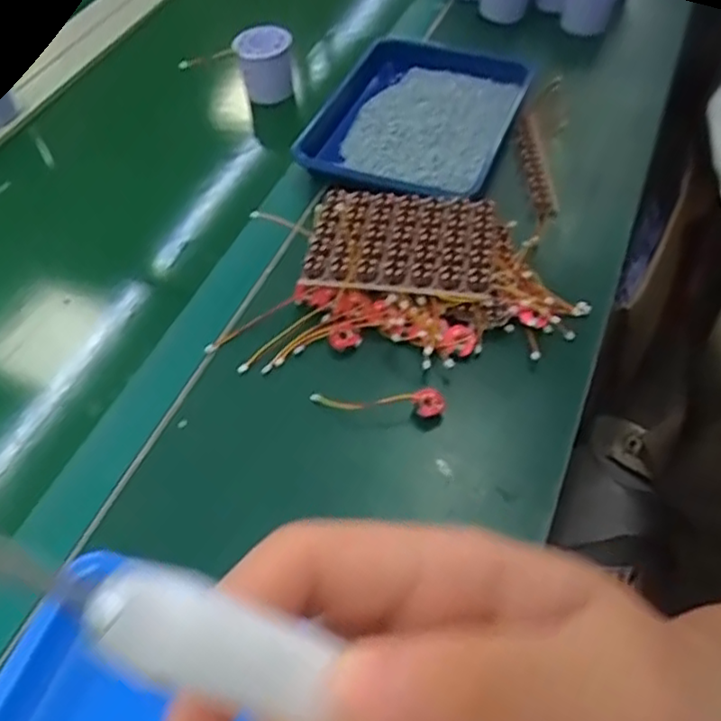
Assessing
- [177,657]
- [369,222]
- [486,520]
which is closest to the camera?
[177,657]

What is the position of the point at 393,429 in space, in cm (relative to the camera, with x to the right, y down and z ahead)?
(2.1, 4.4, 43.2)

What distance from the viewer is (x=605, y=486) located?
1173 millimetres

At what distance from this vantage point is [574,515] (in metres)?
1.15

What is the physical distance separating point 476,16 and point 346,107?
273 millimetres

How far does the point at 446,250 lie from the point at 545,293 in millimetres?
76

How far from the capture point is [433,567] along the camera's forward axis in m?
0.13

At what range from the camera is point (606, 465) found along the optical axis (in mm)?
1192

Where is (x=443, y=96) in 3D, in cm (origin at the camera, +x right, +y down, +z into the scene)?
(8.2, -25.9, 66.3)

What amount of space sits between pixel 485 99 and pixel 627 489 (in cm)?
79.4

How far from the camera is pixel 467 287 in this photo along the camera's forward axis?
0.46 metres

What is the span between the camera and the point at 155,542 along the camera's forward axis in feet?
1.36

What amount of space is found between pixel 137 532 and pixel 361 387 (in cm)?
17.1

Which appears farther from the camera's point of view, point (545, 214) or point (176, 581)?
point (545, 214)

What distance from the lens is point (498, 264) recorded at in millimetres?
479

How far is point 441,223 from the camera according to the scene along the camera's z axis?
1.638 feet

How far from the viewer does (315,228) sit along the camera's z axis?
510 millimetres

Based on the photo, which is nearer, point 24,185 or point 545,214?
point 545,214

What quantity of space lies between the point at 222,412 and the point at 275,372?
0.152 feet

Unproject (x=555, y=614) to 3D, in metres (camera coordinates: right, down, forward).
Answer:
(0.039, 0.050, 0.134)

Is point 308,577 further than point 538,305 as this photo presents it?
No

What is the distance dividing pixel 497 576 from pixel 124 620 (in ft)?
0.23

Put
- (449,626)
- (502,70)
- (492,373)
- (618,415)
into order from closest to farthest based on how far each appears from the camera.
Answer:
(449,626) < (492,373) < (502,70) < (618,415)
